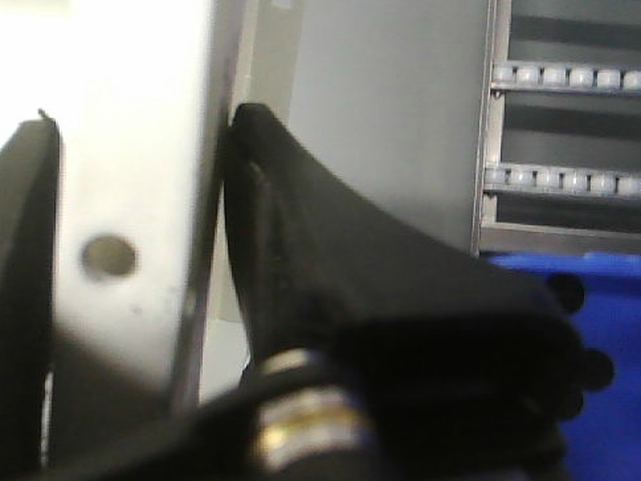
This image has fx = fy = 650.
real distance the surface at column 196, row 195 to the surface at column 282, row 390: 4.0 centimeters
the surface at column 295, row 149 to the surface at column 254, row 213 straight line: 1.3 centimeters
viewer distance to the surface at column 295, row 149: 10.4 centimeters
